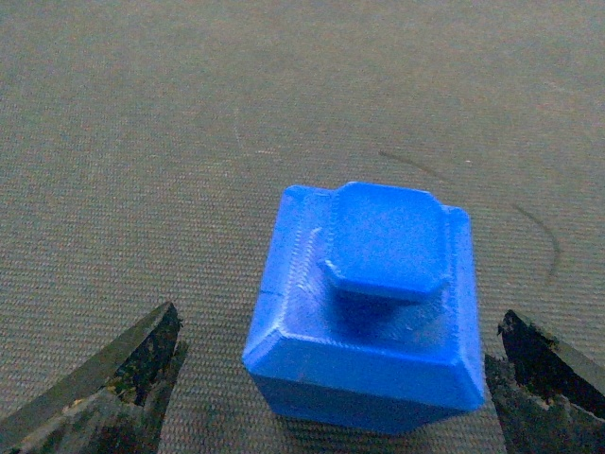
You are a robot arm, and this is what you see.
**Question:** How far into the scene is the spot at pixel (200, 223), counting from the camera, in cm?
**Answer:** Maybe 16.8 cm.

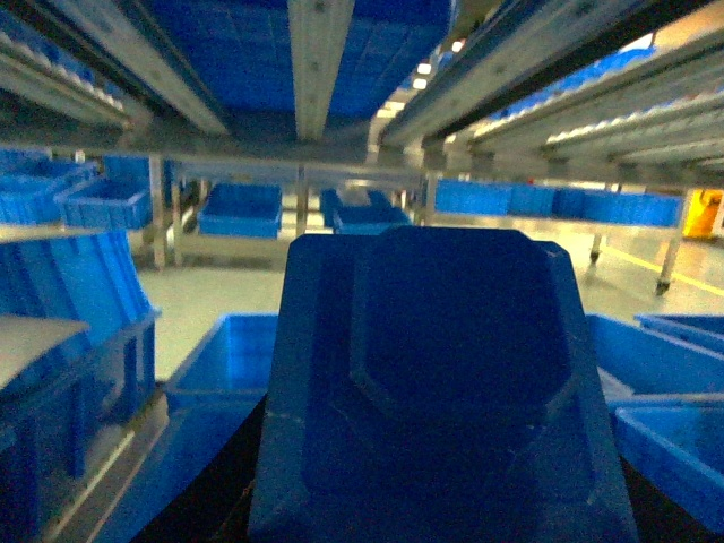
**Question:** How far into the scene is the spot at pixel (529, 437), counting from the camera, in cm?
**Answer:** Maybe 6.3 cm.

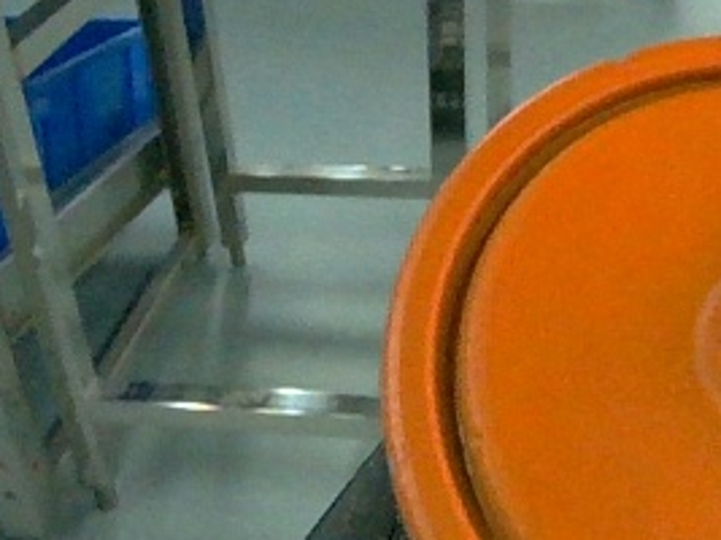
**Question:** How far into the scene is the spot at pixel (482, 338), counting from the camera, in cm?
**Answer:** Maybe 6.6 cm.

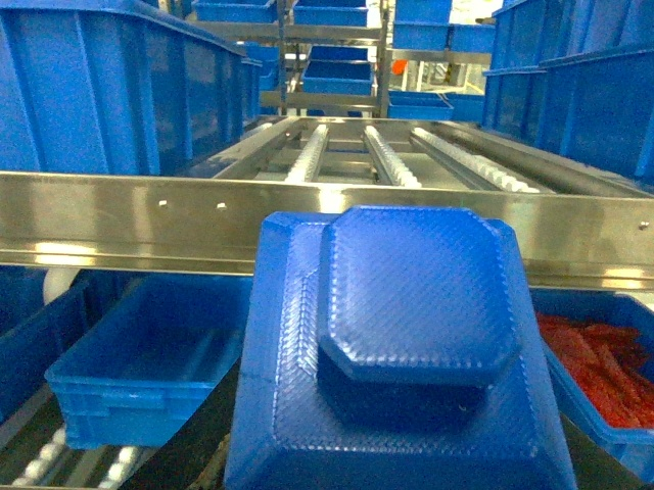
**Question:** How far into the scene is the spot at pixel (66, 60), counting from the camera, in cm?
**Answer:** Maybe 35.3 cm.

